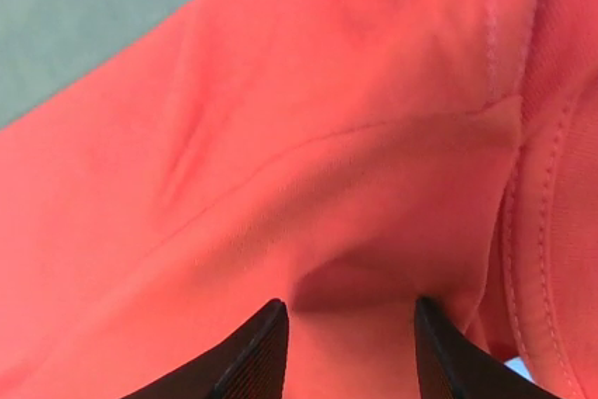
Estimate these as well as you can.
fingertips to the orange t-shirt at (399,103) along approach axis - 26 mm
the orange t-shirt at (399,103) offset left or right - right: 12 mm
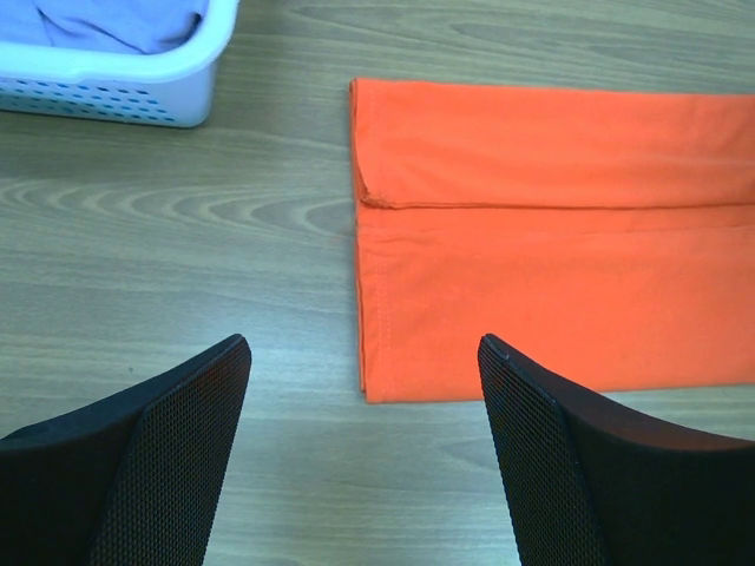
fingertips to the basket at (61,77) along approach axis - 124 mm
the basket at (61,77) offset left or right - left: 138 mm
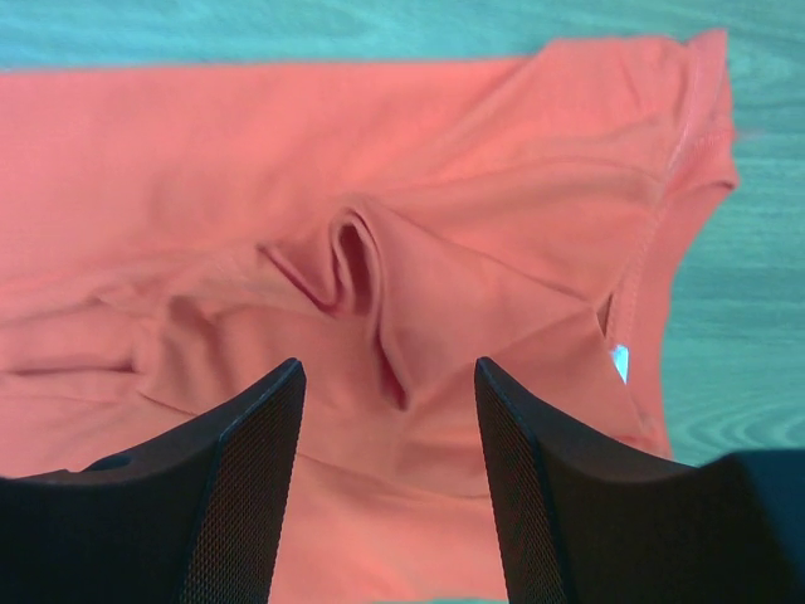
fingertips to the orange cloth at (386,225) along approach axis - 68 mm
